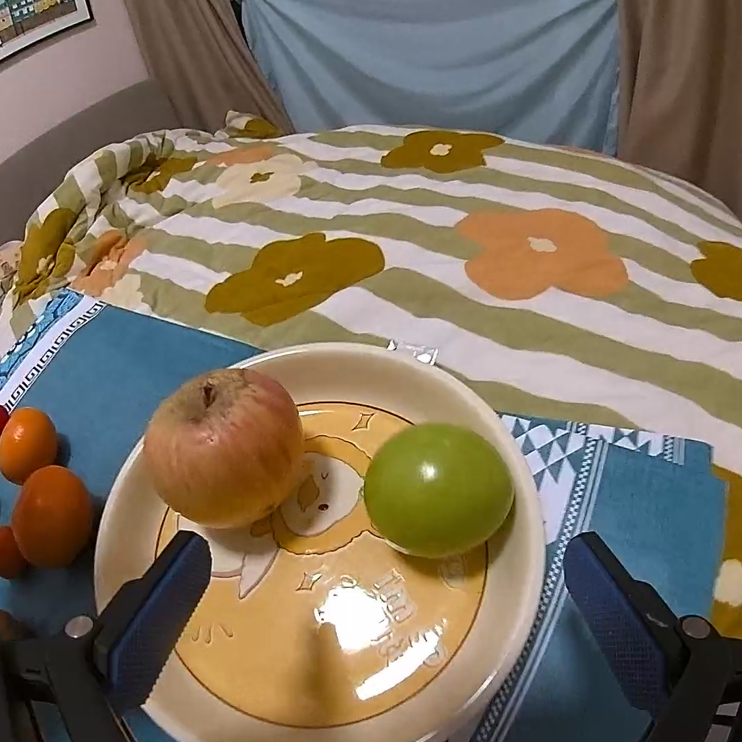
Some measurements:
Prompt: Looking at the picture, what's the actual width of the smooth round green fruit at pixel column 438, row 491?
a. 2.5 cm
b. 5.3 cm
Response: b. 5.3 cm

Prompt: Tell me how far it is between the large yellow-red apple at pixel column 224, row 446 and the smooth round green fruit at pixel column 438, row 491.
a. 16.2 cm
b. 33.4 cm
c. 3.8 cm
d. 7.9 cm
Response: d. 7.9 cm

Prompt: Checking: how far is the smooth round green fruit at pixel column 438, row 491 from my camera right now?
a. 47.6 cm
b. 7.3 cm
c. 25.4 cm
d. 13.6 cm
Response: d. 13.6 cm

